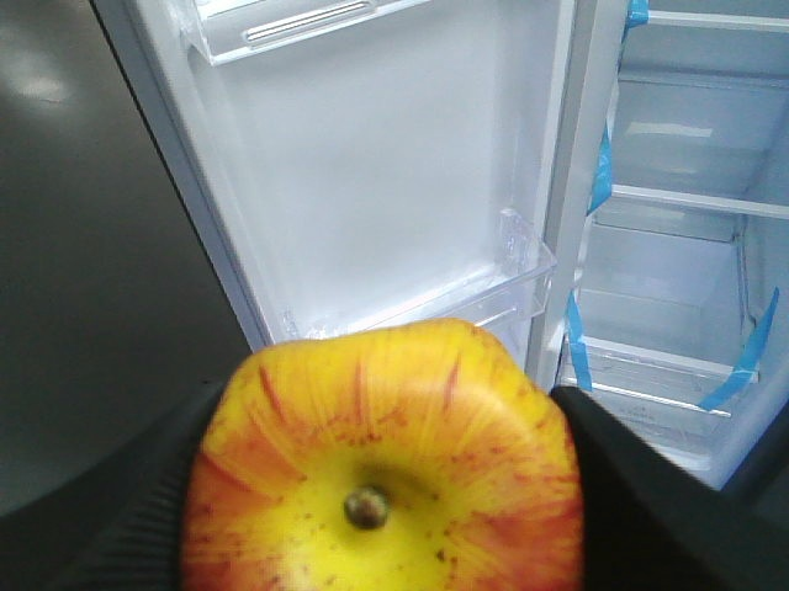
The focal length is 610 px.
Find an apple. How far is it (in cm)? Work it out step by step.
Location: (387, 458)
Opposite edges: (196, 454), (573, 454)
Size in pixels = 573 - 196 = 377 px
Actual size ~ 5.8 cm
Distance from the camera = focal length * actual size / size in pixels = 610 * 5.8 / 377 = 9.4 cm
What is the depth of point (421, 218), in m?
0.610
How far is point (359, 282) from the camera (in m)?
0.625
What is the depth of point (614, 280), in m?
1.349
